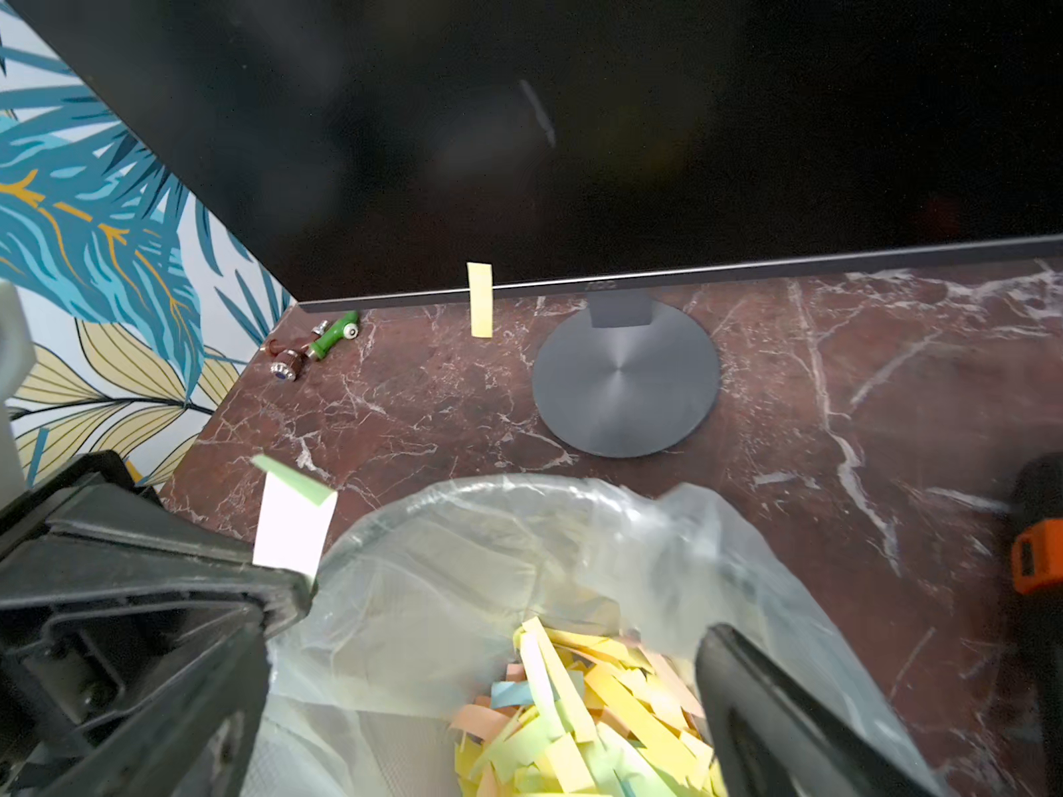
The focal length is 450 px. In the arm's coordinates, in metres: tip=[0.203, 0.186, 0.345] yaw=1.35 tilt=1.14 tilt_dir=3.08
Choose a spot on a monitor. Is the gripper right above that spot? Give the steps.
Monitor: at (595, 145)
Where the gripper would land: (611, 726)
Gap right in the picture ≈ 0.054 m, ignoring height (the point only appears left of the landing spot because of the viewpoint)
Gap up in the picture ≈ 0.247 m
Picture right, in the arm's axes = (cos(yaw), sin(yaw)) = (cos(1.35), sin(1.35)) = (0.219, 0.976)
Picture up, in the arm's axes = (-sin(yaw), cos(yaw)) = (-0.976, 0.219)
Move = gap right · picture right + gap up · picture up = 0.054 · (0.219, 0.976) + 0.247 · (-0.976, 0.219) = (-0.229, 0.107) m
Goal = tip + move = (0.203, 0.186) + (-0.229, 0.107) = (-0.026, 0.293) m
Distance to move = √((-0.229)² + 0.107²) = 0.253 m
Lined up (within 0.02 m)? 0.253 ≥ 0.02, so no
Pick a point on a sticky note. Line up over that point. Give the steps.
Sticky note: at (299, 505)
Where the gripper would land: (611, 726)
Gap right in the picture ≈ -0.054 m
Gap up in the picture ≈ 0.035 m
Picture right, in the arm's axes = (cos(yaw), sin(yaw)) = (cos(1.35), sin(1.35)) = (0.219, 0.976)
Picture up, in the arm's axes = (-sin(yaw), cos(yaw)) = (-0.976, 0.219)
Move = gap right · picture right + gap up · picture up = -0.054 · (0.219, 0.976) + 0.035 · (-0.976, 0.219) = (-0.046, -0.045) m
Goal = tip + move = (0.203, 0.186) + (-0.046, -0.045) = (0.157, 0.141) m
Distance to move = √((-0.046)² + (-0.045)²) = 0.064 m
Lined up before moving (within 0.02 m)? 0.064 ≥ 0.02, so no
